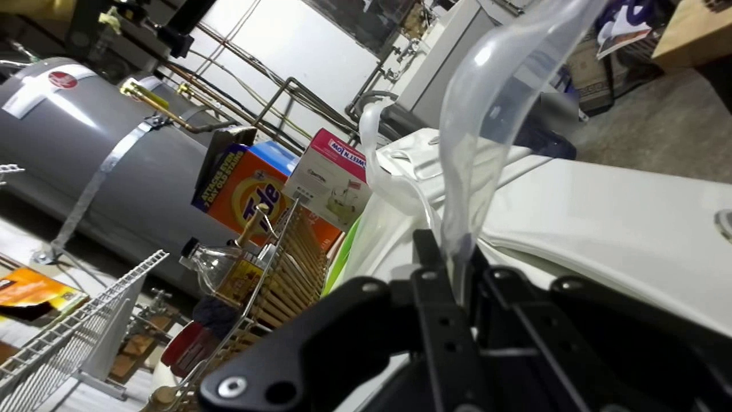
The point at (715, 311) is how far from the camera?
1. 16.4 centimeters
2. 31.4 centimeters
1
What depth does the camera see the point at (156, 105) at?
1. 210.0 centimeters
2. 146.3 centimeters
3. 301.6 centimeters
2
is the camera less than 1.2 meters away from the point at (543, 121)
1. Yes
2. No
2
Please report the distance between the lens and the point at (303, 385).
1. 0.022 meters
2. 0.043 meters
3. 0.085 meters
3
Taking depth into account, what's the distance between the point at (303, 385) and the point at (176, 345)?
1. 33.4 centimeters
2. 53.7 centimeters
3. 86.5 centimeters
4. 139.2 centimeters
2
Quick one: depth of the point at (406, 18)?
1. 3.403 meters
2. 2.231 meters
2
